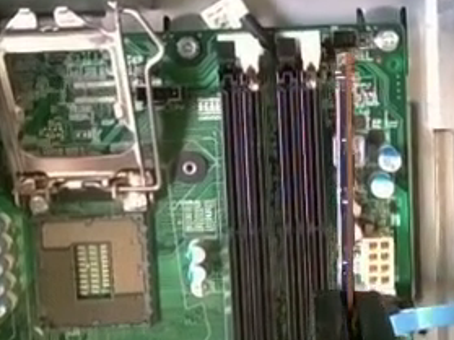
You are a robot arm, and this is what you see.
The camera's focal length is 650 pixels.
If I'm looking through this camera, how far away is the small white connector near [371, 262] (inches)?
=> 9.1 in or so.
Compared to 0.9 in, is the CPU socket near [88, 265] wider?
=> Yes
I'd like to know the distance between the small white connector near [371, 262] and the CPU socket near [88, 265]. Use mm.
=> I'd say 105 mm.
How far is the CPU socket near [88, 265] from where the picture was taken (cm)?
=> 23.8 cm.
